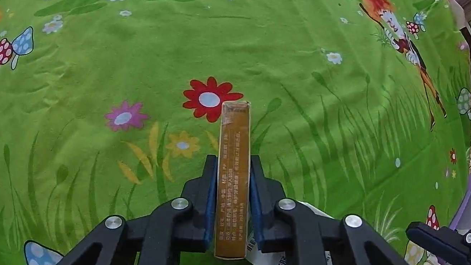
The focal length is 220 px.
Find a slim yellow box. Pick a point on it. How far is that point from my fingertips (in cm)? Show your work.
Where the fingertips would meet: pixel (230, 161), depth ≈ 13.1 cm
Slim yellow box: pixel (234, 164), depth ≈ 10.1 cm
Ahead = object depth - fingertip depth = 10.1 - 13.1 = -3.0 cm
Right of the fingertips ≈ 0.2 cm
Down from the fingertips ≈ -0.6 cm
Straight-line distance = √(ahead² + right² + down²) = √((-3.0)² + 0.2² + (-0.6)²) = 3.1 cm
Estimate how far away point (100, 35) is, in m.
0.14
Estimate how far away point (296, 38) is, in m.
0.19
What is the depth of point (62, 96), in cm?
11.7
